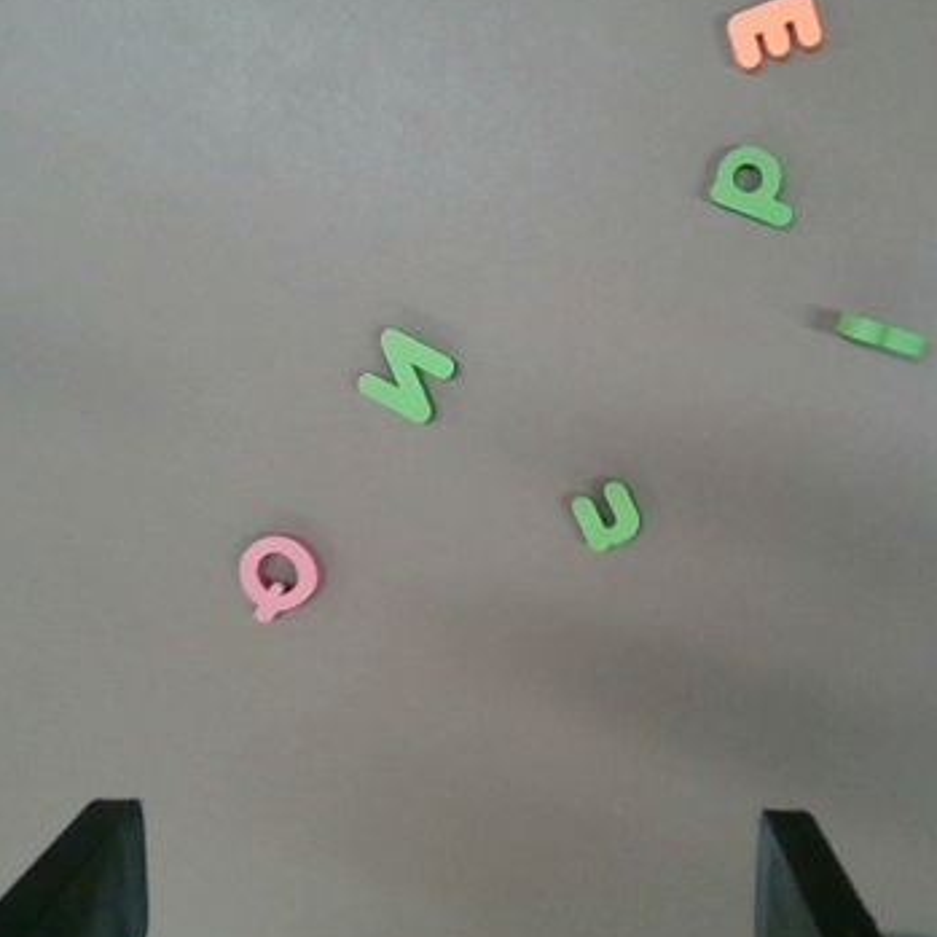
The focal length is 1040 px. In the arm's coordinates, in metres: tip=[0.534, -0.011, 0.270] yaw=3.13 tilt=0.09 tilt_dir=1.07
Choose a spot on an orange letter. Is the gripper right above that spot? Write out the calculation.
Orange letter: at (763, 25)
Going straight down, the gripper lands at: (522, 503)
Error right in the picture ≈ 0.095 m
Error up in the picture ≈ 0.184 m
Picture right, in the arm's axes = (cos(yaw), sin(yaw)) = (cos(3.13), sin(3.13)) = (-1.000, 0.012)
Picture up, in the arm's axes = (-sin(yaw), cos(yaw)) = (-0.012, -1.000)
Move = error right · picture right + error up · picture up = 0.095 · (-1.000, 0.012) + 0.184 · (-0.012, -1.000) = (-0.097, -0.183) m
Target = tip + move = (0.534, -0.011) + (-0.097, -0.183) = (0.437, -0.194) m
Distance to move = √((-0.097)² + (-0.183)²) = 0.207 m
Lined up (within 0.02 m)? 0.207 ≥ 0.02, so no
